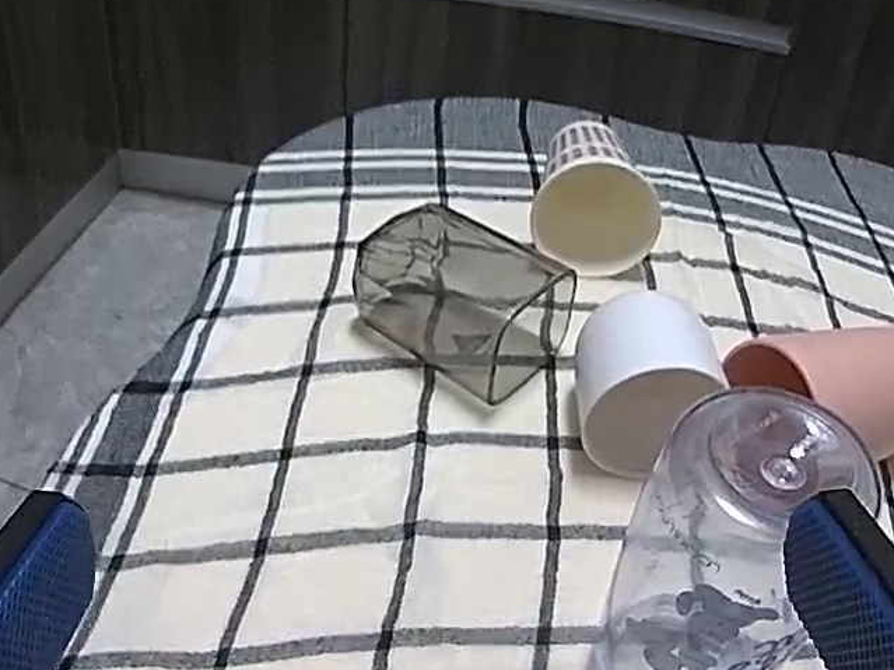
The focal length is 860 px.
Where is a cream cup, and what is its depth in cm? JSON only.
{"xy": [591, 204], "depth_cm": 48.2}
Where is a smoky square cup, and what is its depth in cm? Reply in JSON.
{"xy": [456, 311], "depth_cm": 39.0}
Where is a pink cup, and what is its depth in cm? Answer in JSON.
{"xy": [847, 375], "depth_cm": 34.3}
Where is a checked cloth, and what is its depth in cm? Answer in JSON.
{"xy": [307, 567], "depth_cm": 32.8}
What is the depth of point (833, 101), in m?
1.076
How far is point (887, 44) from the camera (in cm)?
100.9
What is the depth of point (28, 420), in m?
1.002
